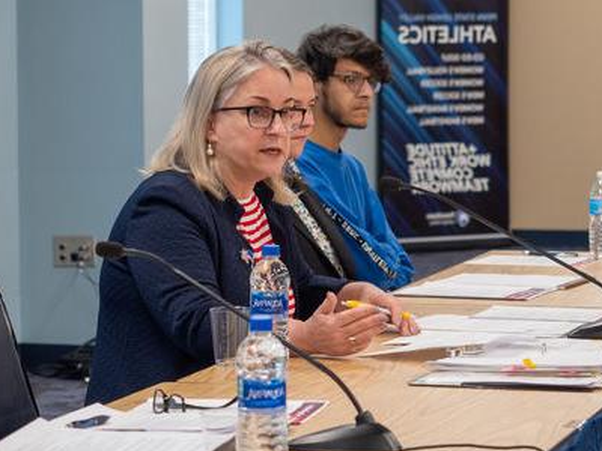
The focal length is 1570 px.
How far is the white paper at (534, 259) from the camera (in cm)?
481.2
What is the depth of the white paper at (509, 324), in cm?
350.0
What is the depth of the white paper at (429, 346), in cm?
327.0
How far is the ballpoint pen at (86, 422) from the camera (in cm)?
248.8
